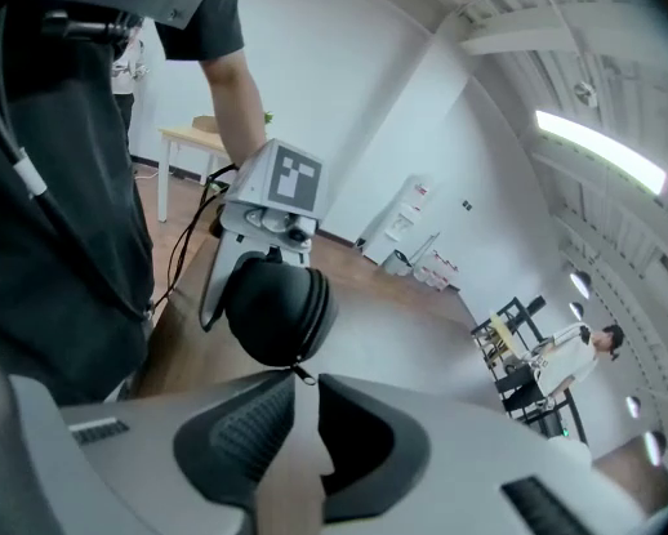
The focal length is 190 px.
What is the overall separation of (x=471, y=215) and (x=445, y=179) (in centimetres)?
82.9

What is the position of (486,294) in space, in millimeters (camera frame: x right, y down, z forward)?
(3490, 587, 3917)

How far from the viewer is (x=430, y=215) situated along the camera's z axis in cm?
266.2

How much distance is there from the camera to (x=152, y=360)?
194 mm

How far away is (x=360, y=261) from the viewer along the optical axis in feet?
8.291

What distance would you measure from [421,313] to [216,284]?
2.436ft

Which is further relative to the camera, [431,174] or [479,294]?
[479,294]

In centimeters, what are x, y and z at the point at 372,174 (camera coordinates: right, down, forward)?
(42.3, -99.5, 200.1)

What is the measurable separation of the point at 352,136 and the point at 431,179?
1.034 m

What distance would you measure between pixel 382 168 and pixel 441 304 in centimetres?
234.0

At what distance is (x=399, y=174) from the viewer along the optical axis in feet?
6.672

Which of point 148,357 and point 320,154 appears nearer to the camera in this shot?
point 148,357

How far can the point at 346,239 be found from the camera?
2.518 m

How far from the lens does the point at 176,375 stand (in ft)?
0.665

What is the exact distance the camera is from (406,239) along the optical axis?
284.4 cm

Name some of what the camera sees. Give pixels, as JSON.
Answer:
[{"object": "case", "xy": [275, 311]}]

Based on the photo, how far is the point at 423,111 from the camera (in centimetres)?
158.7

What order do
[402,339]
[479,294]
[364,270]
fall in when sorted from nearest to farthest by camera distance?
1. [402,339]
2. [364,270]
3. [479,294]
